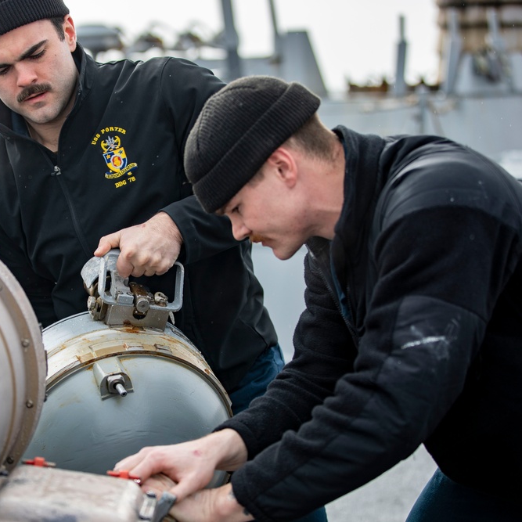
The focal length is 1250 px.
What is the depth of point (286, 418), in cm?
257.5
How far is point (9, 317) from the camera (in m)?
2.279
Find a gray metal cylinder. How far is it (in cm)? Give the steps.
Position in the image: (116, 415)
Endpoints: (45, 403), (217, 381)
Size in pixels = sqrt((217 - 45)^2 + (403 - 381)^2) = 173 px
Actual size ≈ 36.7 cm
Distance from the camera = focal length * actual size / size in pixels = 1250 * 36.7 / 173 = 265.2 cm
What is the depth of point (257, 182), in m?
2.336
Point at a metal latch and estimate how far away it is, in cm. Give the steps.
Position in the image: (127, 295)
Endpoints: (82, 279), (176, 311)
Size in pixels = sqrt((176 - 82)^2 + (311 - 279)^2) = 99 px
Actual size ≈ 21.7 cm
Distance from the camera = focal length * actual size / size in pixels = 1250 * 21.7 / 99 = 274.0 cm
